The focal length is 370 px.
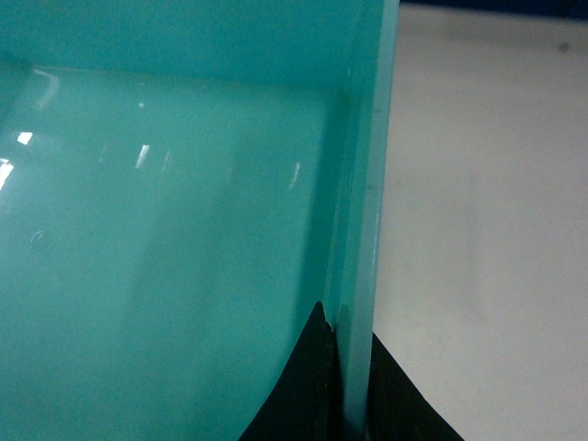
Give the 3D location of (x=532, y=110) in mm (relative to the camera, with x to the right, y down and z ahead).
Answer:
(163, -83, 258)

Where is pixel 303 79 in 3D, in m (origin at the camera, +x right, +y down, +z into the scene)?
(0.002, -0.083, 0.203)

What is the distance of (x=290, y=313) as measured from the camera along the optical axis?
17.4 cm

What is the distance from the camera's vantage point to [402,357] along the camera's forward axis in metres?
0.188

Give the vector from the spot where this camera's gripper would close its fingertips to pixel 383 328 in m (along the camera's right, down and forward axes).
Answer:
(0.035, 0.030, 0.094)

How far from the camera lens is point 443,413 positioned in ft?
0.579

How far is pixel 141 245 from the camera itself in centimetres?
19.2

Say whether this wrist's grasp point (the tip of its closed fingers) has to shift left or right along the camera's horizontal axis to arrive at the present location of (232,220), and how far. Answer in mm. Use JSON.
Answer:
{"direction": "left", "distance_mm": 44}

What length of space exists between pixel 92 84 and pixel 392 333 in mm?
238

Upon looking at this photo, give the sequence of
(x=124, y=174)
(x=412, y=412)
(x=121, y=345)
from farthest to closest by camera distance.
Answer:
(x=124, y=174) > (x=121, y=345) > (x=412, y=412)

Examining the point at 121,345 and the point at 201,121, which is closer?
the point at 121,345

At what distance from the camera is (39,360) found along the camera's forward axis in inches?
6.96

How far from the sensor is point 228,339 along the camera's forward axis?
0.172 metres

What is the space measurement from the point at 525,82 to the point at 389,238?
0.165 meters

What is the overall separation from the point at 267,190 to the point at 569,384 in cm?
18.2

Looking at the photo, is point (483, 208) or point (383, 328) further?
point (483, 208)

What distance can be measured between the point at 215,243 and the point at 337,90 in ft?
0.363

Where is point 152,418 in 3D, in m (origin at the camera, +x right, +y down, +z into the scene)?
(-0.066, 0.085, 0.164)

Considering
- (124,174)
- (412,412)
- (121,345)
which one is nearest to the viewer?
(412,412)

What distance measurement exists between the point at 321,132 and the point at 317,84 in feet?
0.086

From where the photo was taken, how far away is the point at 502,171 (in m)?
0.239

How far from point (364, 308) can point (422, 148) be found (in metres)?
0.194

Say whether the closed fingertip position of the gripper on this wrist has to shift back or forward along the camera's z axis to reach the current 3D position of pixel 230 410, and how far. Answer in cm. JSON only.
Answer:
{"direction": "forward", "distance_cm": 6.1}

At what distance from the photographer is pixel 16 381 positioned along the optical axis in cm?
17.5

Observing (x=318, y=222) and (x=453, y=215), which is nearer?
(x=318, y=222)

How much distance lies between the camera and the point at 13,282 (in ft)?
0.623

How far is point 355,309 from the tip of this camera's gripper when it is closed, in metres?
0.025
